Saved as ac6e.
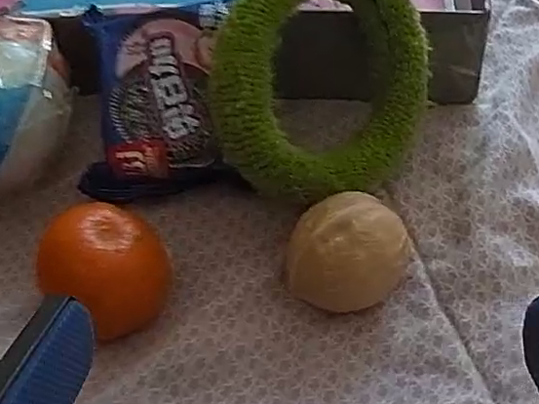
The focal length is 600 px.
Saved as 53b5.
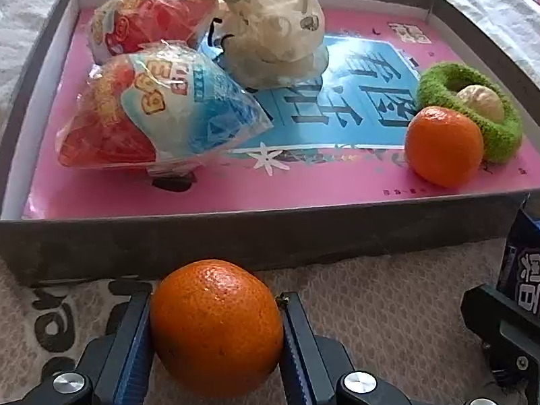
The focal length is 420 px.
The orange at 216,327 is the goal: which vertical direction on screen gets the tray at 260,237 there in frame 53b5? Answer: down
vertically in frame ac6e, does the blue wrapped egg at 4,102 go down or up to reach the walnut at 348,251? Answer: down
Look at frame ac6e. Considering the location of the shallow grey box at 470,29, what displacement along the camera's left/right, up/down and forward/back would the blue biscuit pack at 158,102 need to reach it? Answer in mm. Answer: 106 right / 27 up / 15 forward
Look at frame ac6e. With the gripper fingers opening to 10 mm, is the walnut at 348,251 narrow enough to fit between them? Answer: no
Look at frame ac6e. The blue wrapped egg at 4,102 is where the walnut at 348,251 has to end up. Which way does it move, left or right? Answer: left
